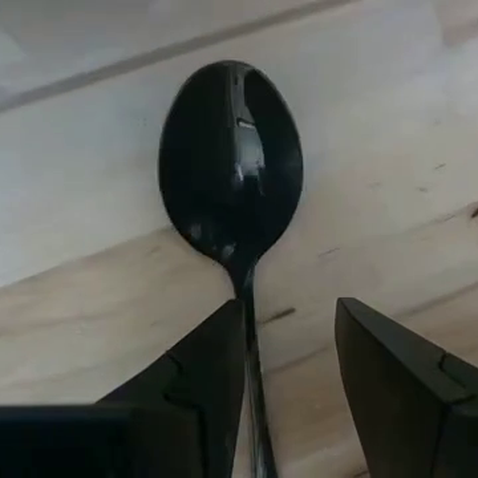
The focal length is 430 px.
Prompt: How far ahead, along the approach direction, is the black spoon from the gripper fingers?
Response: Along the gripper's pointing direction, the black spoon lies ahead of the fingertips by 11 mm.

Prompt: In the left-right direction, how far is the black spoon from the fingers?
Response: Compared with the fingertips, the black spoon sits off to the side by 17 mm left.

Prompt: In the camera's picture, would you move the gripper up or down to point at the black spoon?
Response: Judging by the wrist camera, the tool tip reaches alignment with the black spoon by moving up.

